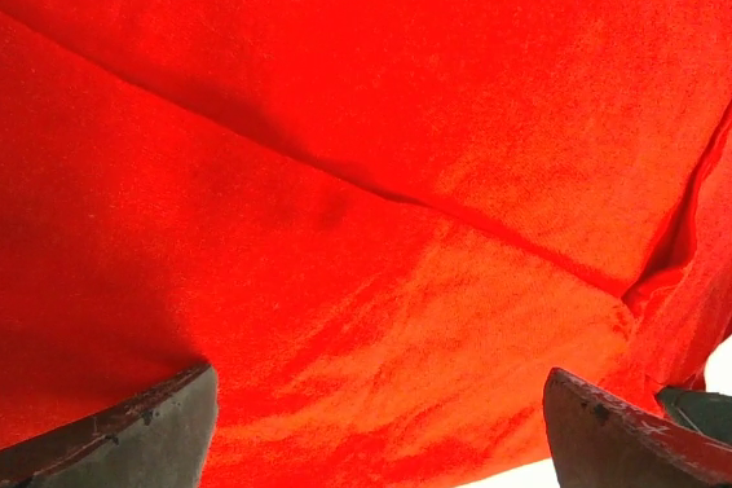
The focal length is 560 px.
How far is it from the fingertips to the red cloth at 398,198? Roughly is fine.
The gap is 0.05 m.
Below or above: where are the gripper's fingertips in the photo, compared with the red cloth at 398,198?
In the photo, the gripper's fingertips are below the red cloth at 398,198.
